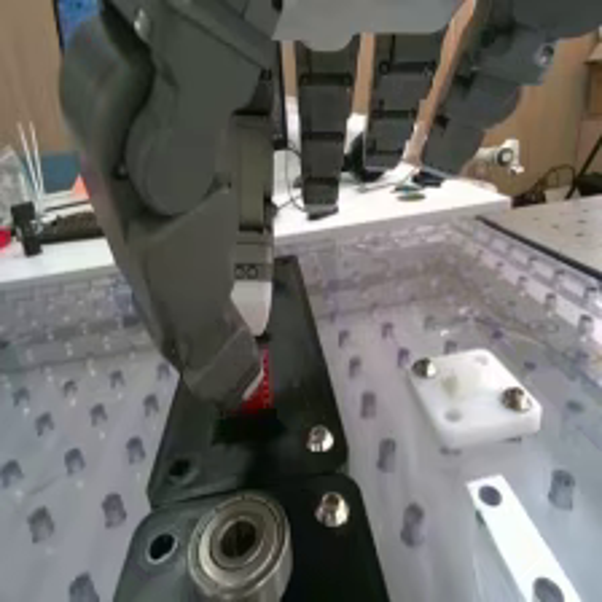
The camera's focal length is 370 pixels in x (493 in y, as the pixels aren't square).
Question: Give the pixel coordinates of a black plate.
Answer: (299, 350)

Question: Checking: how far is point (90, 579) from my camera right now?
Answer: 10.8 centimetres

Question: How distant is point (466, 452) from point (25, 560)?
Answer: 14.7 centimetres

